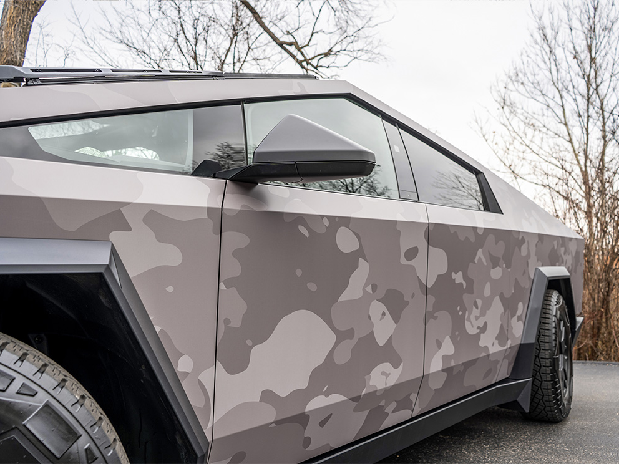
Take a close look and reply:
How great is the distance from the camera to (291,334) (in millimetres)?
1401

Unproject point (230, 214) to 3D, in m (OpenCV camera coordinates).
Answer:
(-0.21, -0.04, 1.28)

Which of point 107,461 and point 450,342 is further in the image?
point 450,342

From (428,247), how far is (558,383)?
1.68m

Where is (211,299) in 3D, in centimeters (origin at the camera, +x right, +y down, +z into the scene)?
(-24, 17, 122)

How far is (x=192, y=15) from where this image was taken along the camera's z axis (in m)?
8.50

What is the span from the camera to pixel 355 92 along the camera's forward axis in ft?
6.76

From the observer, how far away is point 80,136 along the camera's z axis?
1.16 meters

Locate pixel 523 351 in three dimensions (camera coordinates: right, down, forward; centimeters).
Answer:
(120, 67, 274)

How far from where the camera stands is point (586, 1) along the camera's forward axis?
8.96m

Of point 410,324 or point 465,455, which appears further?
point 465,455

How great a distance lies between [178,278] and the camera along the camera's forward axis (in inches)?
45.8

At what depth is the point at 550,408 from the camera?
302 cm

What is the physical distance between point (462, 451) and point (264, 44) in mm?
8387

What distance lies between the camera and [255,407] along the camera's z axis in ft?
4.29

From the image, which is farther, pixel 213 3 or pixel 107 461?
pixel 213 3

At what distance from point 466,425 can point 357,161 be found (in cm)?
275

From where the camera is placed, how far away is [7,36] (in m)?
6.87

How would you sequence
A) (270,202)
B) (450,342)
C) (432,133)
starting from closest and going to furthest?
(270,202) → (450,342) → (432,133)

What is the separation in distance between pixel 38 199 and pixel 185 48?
836cm

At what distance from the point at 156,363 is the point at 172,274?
8.0 inches

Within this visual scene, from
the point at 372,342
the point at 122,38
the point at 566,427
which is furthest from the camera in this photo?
the point at 122,38

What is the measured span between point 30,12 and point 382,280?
7620mm
